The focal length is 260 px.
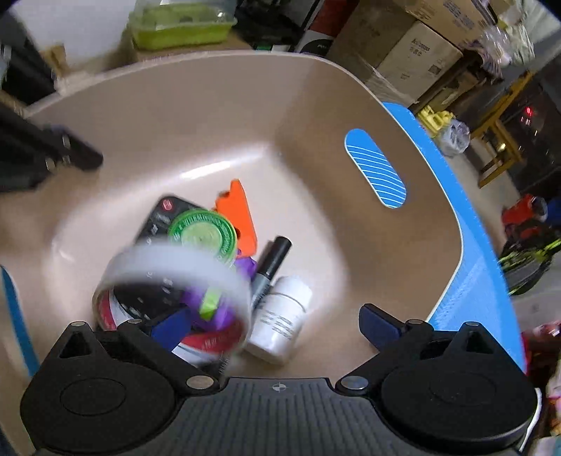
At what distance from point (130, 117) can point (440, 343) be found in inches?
8.17

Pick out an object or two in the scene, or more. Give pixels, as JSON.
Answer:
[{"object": "blurred tape roll", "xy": [171, 267]}]

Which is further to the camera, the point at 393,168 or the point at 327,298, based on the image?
the point at 327,298

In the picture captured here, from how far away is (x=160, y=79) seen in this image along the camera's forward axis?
127mm

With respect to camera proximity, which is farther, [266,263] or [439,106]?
[439,106]

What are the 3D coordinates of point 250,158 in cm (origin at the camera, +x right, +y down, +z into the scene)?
(-3.0, -9.2, 26.1)

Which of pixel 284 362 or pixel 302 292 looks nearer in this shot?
pixel 284 362

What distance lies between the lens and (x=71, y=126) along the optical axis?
10.8cm

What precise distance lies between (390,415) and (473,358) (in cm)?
3.5

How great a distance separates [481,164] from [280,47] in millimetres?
2004

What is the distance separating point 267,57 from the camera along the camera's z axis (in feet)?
0.511

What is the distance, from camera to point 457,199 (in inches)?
16.25

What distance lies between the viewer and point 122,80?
0.110 meters

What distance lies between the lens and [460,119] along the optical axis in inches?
56.70

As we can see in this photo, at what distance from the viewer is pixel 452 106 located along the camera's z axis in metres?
1.240

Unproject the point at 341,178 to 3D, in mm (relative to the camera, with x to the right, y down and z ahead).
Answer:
(60, -66, 244)

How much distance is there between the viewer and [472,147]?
5.783ft

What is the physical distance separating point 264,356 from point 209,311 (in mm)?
52
